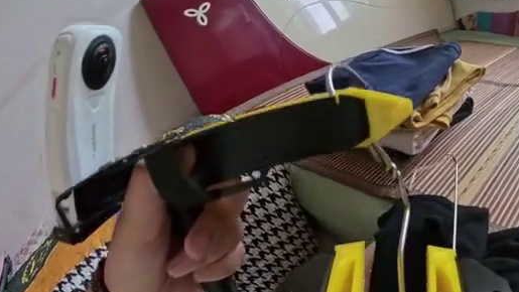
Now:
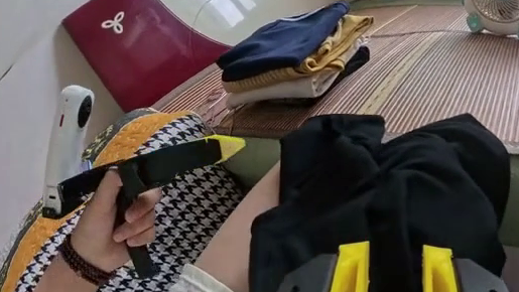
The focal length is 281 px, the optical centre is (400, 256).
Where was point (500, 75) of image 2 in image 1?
out of view
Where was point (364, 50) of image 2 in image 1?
[469, 102]
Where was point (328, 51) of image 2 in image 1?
[435, 105]
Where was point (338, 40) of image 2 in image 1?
[446, 92]
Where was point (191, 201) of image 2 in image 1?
[258, 236]
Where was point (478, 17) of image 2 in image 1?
out of view
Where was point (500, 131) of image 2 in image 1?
out of view
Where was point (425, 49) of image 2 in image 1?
out of view
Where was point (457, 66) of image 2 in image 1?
out of view
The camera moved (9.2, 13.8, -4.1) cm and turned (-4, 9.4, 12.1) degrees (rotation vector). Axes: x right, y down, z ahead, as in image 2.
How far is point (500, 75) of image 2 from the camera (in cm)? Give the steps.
Match in image 1: out of view, so can't triangulate
Estimated depth ≈ 63.9 cm
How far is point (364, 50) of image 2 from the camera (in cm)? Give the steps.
Match in image 1: (469, 102)
Lens distortion: too large to triangulate
Estimated depth ≈ 74.8 cm
